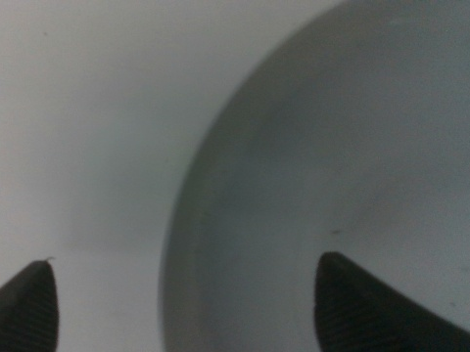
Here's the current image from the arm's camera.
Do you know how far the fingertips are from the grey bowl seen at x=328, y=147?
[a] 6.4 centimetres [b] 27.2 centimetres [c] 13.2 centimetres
[a] 6.4 centimetres
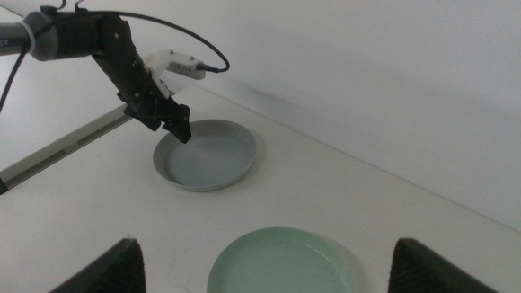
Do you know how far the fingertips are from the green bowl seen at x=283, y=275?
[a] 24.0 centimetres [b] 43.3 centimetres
[b] 43.3 centimetres
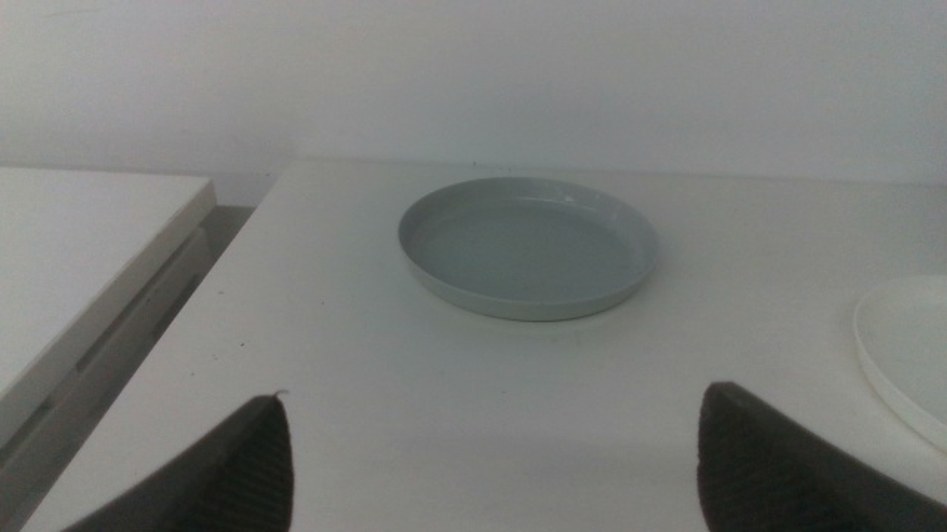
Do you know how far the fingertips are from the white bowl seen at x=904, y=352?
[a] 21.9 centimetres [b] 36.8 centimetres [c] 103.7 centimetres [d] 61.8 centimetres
[b] 36.8 centimetres
